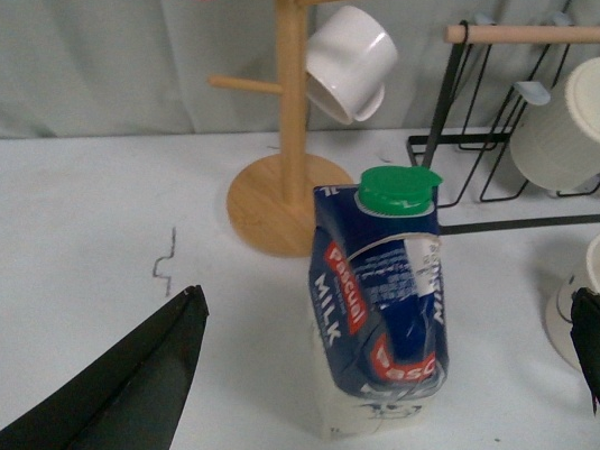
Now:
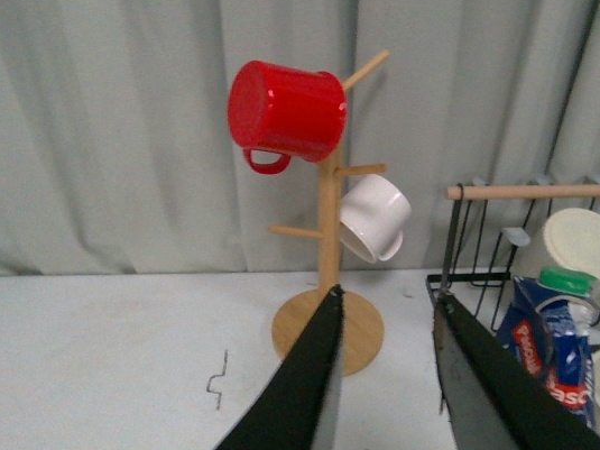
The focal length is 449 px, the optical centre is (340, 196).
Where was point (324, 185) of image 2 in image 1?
[283, 19]
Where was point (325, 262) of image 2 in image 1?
[288, 121]
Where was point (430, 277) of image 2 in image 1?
[411, 139]
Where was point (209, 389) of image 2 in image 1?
[155, 274]
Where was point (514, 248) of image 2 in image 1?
[523, 106]
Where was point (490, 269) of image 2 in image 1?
[479, 130]
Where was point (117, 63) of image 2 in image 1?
out of view
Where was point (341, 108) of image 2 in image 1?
out of view
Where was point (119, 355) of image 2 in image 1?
[42, 237]
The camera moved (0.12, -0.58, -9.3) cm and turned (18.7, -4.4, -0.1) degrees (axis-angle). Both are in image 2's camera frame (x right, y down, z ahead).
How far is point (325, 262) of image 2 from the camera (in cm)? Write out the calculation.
Same point in image 1: (288, 121)
Lens distortion: small
Without the rotation = (288, 121) rotated by (-18.7, 4.4, 0.1) degrees = (323, 269)
Parallax in y = 269 − 262 = 7 px, too small to triangulate
Depth ≈ 43.9 cm
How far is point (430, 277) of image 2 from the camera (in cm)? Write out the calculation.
Same point in image 1: (411, 139)
Lens distortion: small
Without the rotation = (411, 139) rotated by (-18.7, 4.4, 0.1) degrees = (448, 288)
Parallax in x = 448 − 430 = 18 px
Pixels from centre = 448 − 340 = 108 px
Depth = (focal length × move right − pixels from centre × move ahead) / parallax = (449 × 0.12 − 108 × (-9.3)) / 18 = (53.88 − (-1004.4)) / 18 = 1058.28 / 18 = 58.8 cm
